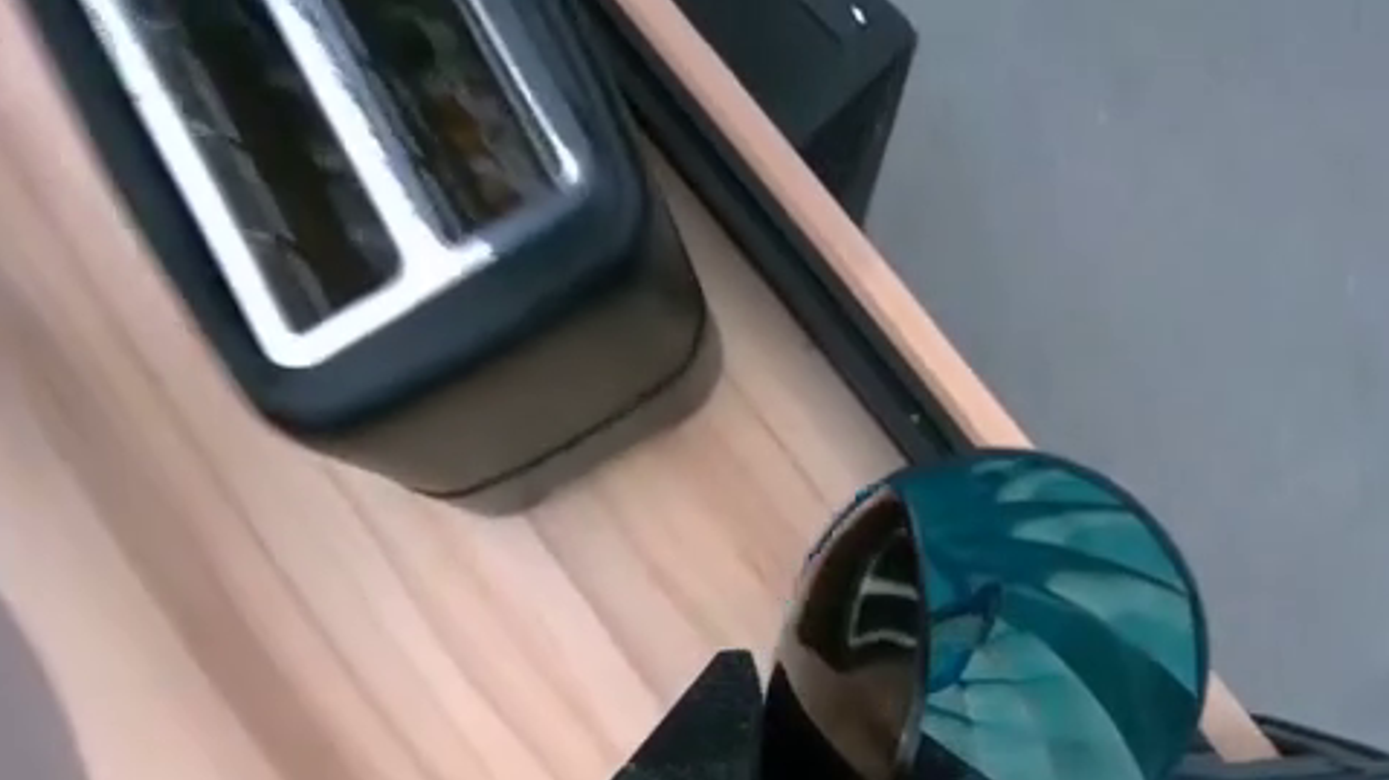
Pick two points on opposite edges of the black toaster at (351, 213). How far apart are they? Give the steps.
Real size ≈ 11.6 cm
Endpoints: (182, 298), (610, 84)
Size in the image = √((610 − 182)² + (298 − 84)²) = 479 px
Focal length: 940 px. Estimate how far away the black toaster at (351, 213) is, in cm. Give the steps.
Depth = focal length × real size / size in the image = 940 × 11.6 / 479 = 22.8 cm
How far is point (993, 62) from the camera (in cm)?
116.9
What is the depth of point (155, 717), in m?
0.386
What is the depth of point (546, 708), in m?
0.376
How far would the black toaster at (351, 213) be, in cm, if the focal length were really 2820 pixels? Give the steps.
Depth = focal length × real size / size in the image = 2820 × 11.6 / 479 = 68.3 cm
